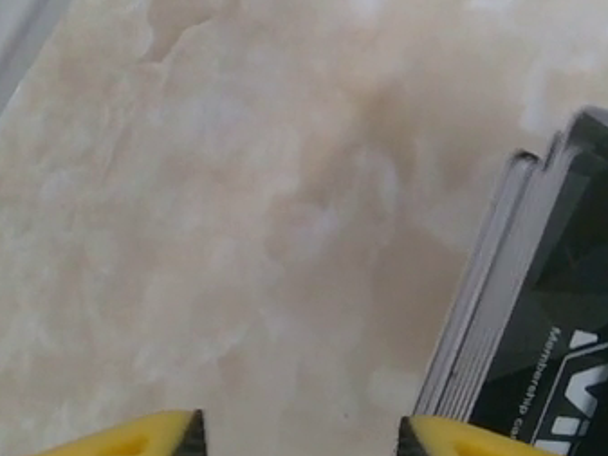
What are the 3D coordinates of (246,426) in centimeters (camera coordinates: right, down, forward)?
(-1.8, 6.3, 22.9)

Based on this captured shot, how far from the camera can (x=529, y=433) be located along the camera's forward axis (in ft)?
0.40

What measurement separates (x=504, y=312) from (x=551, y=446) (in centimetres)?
3.2

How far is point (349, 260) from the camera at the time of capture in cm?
21.6

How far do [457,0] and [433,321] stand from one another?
0.09 metres

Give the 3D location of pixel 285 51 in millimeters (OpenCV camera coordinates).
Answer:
(-6, -59, 236)

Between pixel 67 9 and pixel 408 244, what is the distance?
188mm

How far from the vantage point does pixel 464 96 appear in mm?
202

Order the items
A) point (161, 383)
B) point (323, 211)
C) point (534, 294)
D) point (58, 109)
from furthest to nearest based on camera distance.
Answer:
point (58, 109), point (161, 383), point (323, 211), point (534, 294)

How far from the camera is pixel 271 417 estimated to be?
22.4cm

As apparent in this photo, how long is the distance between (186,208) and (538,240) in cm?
16.2

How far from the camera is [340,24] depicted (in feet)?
0.74

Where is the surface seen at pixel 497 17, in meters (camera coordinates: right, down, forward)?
(0.055, -0.060, 0.199)

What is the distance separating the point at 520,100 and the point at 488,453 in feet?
0.44

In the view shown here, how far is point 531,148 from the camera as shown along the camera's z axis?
19.1 cm

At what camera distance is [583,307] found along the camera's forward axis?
4.69 inches

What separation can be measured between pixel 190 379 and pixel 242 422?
0.03 metres

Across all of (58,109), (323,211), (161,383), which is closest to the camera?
(323,211)

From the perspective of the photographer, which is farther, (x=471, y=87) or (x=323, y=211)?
(x=323, y=211)

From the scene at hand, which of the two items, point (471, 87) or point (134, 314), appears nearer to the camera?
point (471, 87)

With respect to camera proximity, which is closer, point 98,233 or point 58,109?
point 98,233

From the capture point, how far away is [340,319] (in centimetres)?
21.5

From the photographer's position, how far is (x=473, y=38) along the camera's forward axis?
0.664 ft
